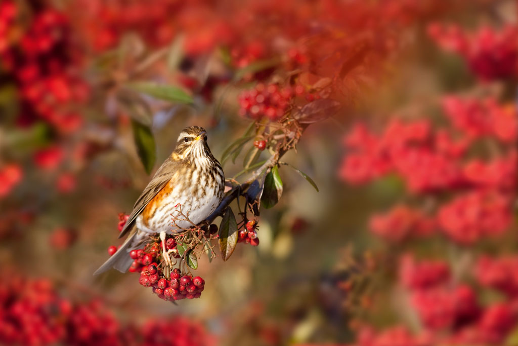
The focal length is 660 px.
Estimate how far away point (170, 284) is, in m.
0.56
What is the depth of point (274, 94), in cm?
70.8
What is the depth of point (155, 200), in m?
0.67
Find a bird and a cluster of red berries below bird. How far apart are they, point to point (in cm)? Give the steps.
Bird: pixel (173, 196), depth ≈ 66.1 cm
Cluster of red berries below bird: pixel (157, 275), depth ≈ 57.6 cm
Gap across the image ≈ 6.6 cm
Depth gap = 66.1 - 57.6 = 8.5 cm
Distance = √(gap across the image² + depth gap²) = √(6.6² + 8.5²) = 10.8 cm
